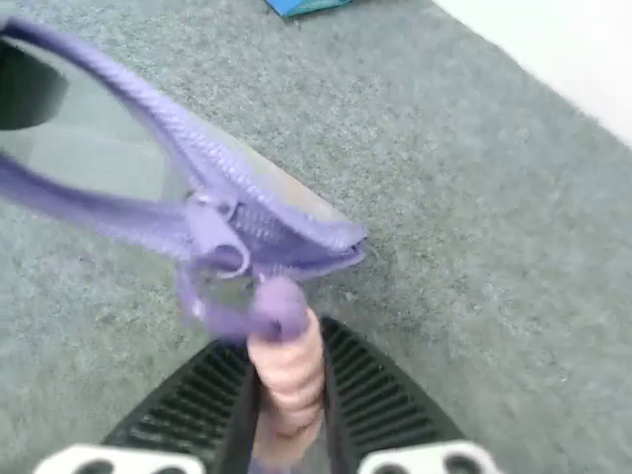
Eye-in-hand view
Input: What's the straight distance from the spot at pixel 491,163 over to the spot at pixel 349,363? In inches, please. Answer in JSON.
Output: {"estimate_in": 11.2}
Input: Tell me whether the spot at pixel 349,363 is closer to the camera than the spot at pixel 491,163. Answer in JSON.
Output: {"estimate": true}
Input: Which is further off, the spot at pixel 143,311 or the spot at pixel 99,163? Answer in JSON.
Output: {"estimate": "spot at pixel 99,163"}
Input: The spot at pixel 516,305 — depth? In inches, please. Answer in JSON.
Output: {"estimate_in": 11.3}
